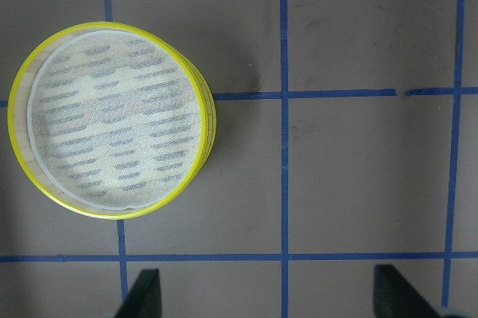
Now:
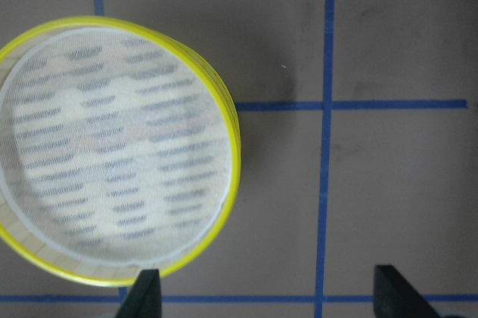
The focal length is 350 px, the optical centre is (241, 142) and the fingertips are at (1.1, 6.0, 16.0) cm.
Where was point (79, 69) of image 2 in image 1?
[93, 61]
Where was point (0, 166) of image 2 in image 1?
[32, 134]
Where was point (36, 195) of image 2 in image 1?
[57, 156]
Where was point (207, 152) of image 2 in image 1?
[186, 122]
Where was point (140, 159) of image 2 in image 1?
[136, 128]
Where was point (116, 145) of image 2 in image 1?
[118, 117]
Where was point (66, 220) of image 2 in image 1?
[79, 176]
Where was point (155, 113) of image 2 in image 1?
[148, 93]
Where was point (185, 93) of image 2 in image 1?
[170, 78]
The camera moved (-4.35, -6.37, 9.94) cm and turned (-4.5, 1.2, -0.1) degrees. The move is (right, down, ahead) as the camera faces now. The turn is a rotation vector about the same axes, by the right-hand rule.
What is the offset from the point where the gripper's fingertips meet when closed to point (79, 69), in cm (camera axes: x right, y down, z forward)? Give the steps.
In image 1: (93, 61)
Lens distortion: small
Without the rotation = (93, 61) rotated by (4.5, -1.2, 0.1) degrees = (81, 30)
Disparity in y = 30 − 69 = -39 px
Pixels from centre = 30 − 142 = -112 px
Depth = (focal length × move down − pixels from centre × move ahead) ÷ disparity = (350 × (-6.37) − (-112) × 9.94) ÷ (-39) = (-2229.5 − (-1113.28)) ÷ (-39) = -1116.22 ÷ (-39) = 28.6 cm
Right of the camera = (x − centre x) × depth ÷ focal length = (79 − 241) × 28.6 ÷ 350 = -13.2 cm
Down from the camera = (y − centre y) × depth ÷ focal length = (69 − 142) × 28.6 ÷ 350 = -6.0 cm
Offset = (right, down, depth) − fingertips = (-13.2, -6.0, 28.6) − (1.1, 6.0, 16.0) = (-14.3, -12.0, 12.6) cm
Is that point where the fingertips would close? no
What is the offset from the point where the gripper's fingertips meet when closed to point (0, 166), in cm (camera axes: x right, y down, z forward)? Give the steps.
In image 1: (32, 134)
Lens distortion: small
Without the rotation = (32, 134) rotated by (4.5, -1.2, 0.1) degrees = (21, 106)
Disparity in y = 106 − 166 = -60 px
Pixels from centre = 106 − 142 = -36 px
Depth = (focal length × move down − pixels from centre × move ahead) ÷ disparity = (350 × (-6.37) − (-36) × 9.94) ÷ (-60) = (-2229.5 − (-357.84)) ÷ (-60) = -1871.66 ÷ (-60) = 31.2 cm
Right of the camera = (x − centre x) × depth ÷ focal length = (0 − 241) × 31.2 ÷ 350 = -21.5 cm
Down from the camera = (y − centre y) × depth ÷ focal length = (166 − 142) × 31.2 ÷ 350 = 2.1 cm
Offset = (right, down, depth) − fingertips = (-21.5, 2.1, 31.2) − (1.1, 6.0, 16.0) = (-22.6, -3.9, 15.2) cm
Is that point where the fingertips would close? no
